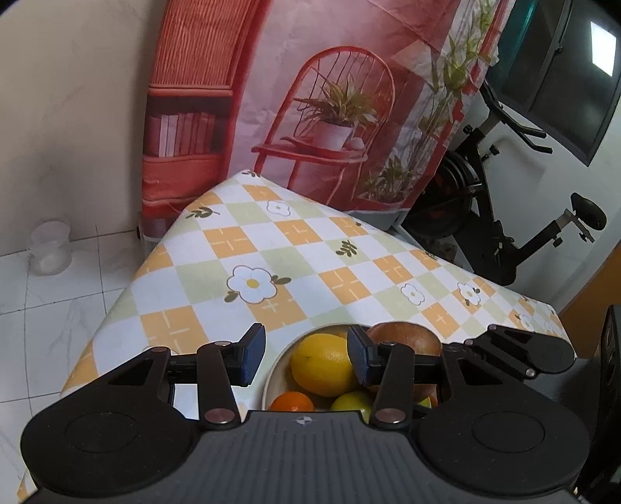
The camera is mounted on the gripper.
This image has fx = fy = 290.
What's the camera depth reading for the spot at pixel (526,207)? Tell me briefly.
Looks like 119.9cm.
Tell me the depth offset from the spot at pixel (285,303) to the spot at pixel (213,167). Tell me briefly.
34.7cm.
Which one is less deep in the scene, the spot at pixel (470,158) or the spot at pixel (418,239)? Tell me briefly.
The spot at pixel (470,158) sits closer.
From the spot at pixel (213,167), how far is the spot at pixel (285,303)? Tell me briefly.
roughly 48.8cm
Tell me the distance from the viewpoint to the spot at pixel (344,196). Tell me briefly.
104.4cm, roughly.
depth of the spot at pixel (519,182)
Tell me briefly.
Looks like 120.2cm.
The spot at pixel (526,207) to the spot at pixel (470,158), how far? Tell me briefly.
Straight line: 43.5cm.
